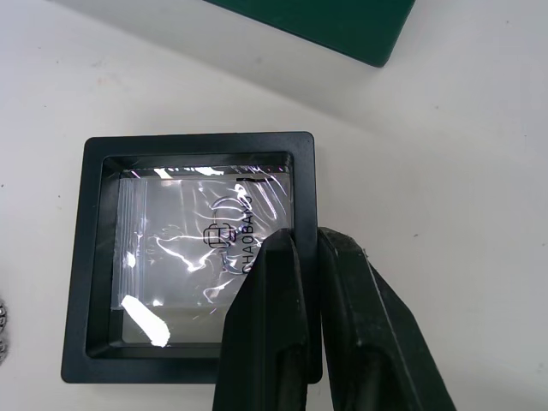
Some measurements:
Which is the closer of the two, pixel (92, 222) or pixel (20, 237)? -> pixel (92, 222)
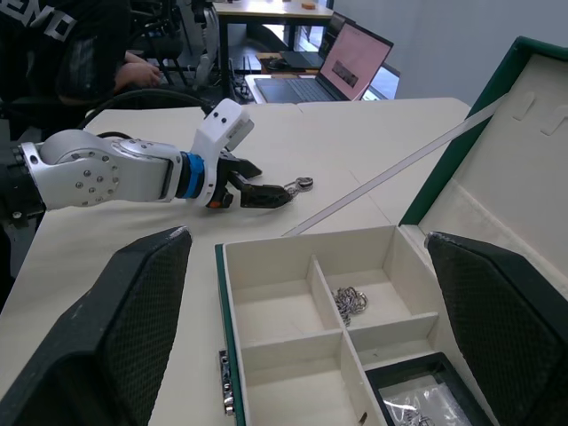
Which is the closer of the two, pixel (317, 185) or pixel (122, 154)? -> pixel (122, 154)
